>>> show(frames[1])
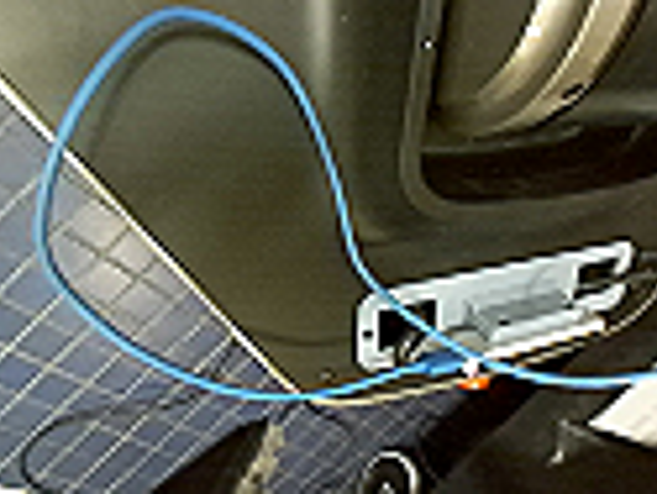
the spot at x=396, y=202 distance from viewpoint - 24.1 centimetres
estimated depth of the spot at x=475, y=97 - 18.7 centimetres
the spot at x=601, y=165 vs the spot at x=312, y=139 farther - the spot at x=601, y=165
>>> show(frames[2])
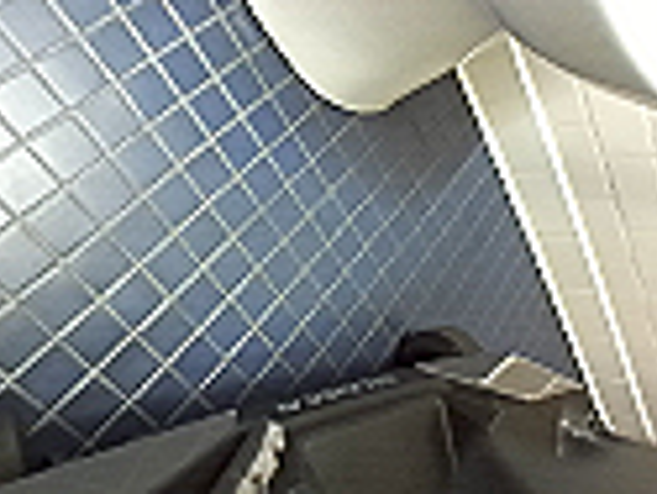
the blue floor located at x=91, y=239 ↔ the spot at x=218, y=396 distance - 22.8 centimetres
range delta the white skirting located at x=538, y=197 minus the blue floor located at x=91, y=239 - 41.6 centimetres
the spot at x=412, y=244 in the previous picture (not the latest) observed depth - 26.6 centimetres
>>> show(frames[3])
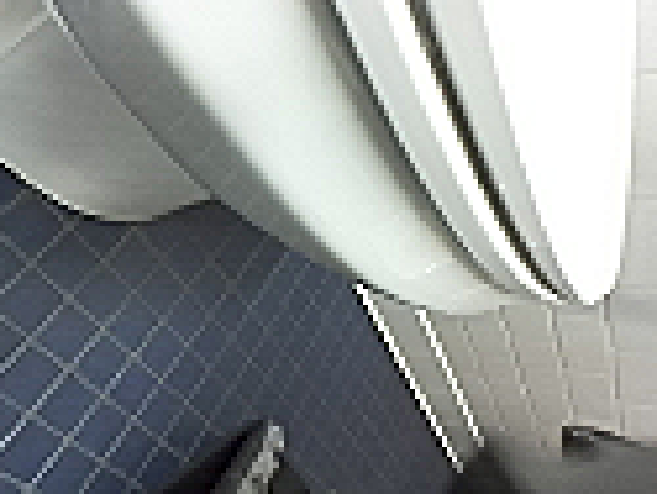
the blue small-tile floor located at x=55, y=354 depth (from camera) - 47.2 centimetres
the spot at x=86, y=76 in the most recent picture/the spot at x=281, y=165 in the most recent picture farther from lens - the spot at x=86, y=76 in the most recent picture
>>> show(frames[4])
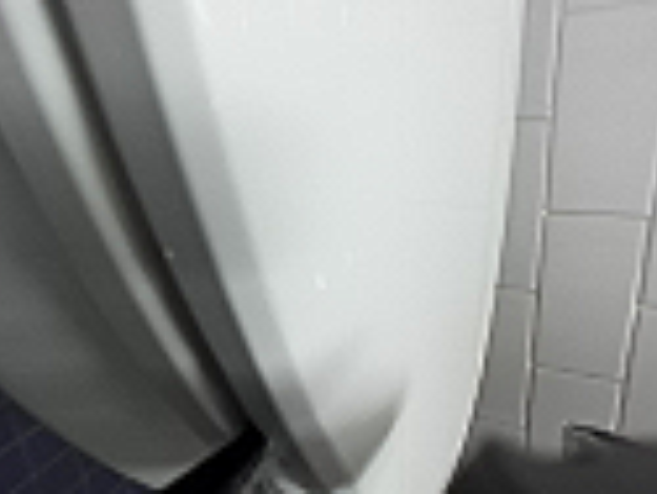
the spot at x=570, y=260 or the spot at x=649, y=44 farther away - the spot at x=570, y=260
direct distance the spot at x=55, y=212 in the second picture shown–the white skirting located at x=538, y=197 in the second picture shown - 80.9 centimetres
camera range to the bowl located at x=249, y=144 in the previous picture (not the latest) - 16.9 centimetres
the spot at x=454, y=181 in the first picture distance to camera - 26.4 centimetres
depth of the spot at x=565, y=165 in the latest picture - 40.9 centimetres
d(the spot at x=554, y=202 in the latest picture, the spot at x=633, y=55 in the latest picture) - 12.6 centimetres
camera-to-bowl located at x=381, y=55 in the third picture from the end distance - 55.6 centimetres
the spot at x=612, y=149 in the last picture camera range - 38.9 centimetres
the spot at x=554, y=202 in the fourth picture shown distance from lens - 42.0 centimetres
